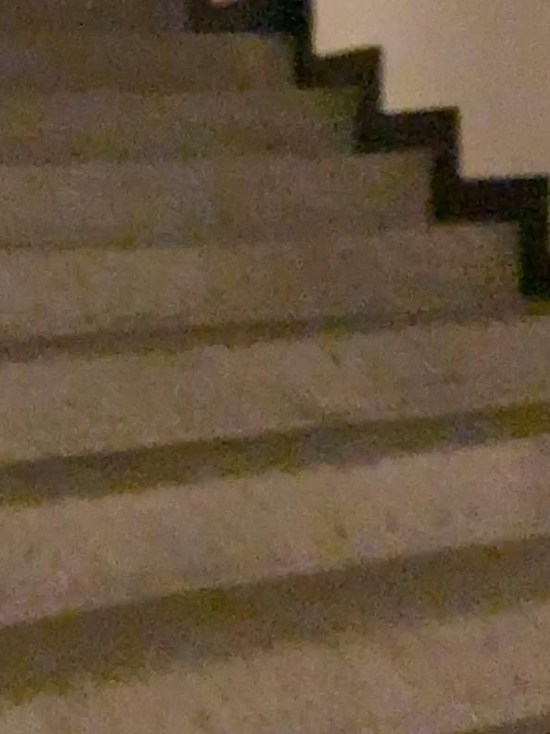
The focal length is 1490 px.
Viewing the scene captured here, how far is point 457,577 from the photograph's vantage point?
2.21 metres

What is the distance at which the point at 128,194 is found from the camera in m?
3.02

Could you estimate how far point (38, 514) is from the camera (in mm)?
2053

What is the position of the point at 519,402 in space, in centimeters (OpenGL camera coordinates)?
(43, -6, -263)

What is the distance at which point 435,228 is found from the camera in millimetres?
3078

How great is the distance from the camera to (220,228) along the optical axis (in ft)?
9.73

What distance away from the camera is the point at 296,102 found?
3611 millimetres

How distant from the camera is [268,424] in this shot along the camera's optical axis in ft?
7.93

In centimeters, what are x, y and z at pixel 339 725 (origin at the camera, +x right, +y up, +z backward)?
(8, -44, -186)

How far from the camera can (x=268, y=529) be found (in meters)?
2.12

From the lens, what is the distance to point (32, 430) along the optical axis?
226cm
